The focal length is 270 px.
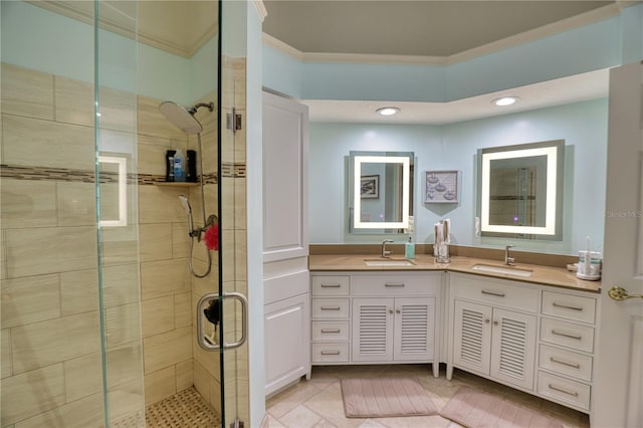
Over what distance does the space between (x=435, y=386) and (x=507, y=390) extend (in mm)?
541

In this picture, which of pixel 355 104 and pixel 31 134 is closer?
pixel 31 134

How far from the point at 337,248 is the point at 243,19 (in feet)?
6.46

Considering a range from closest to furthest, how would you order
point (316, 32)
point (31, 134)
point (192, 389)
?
point (31, 134) < point (192, 389) < point (316, 32)

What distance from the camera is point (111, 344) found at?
1.19 metres

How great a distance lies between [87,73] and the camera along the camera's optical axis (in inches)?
53.6

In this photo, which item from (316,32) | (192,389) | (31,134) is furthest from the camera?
(316,32)

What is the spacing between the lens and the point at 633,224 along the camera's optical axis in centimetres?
139

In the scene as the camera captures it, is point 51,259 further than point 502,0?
No

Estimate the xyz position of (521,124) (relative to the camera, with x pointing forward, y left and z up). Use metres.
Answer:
(2.35, -1.77, 0.80)

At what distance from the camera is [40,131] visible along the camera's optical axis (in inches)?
49.5

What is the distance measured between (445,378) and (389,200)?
161 centimetres

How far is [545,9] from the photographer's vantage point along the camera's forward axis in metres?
1.81

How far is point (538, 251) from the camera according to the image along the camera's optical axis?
2.28 meters

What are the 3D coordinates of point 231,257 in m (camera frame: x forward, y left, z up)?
(1.27, 0.43, -0.21)

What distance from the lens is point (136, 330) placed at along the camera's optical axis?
134 centimetres

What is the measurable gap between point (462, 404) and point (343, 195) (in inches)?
75.4

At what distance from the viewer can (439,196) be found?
8.74 feet

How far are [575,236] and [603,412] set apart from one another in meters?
1.22

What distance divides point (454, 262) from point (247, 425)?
196cm

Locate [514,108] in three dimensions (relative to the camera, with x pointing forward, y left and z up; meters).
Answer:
(2.27, -1.65, 0.91)

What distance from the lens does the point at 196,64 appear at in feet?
4.59

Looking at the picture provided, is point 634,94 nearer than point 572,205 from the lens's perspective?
Yes
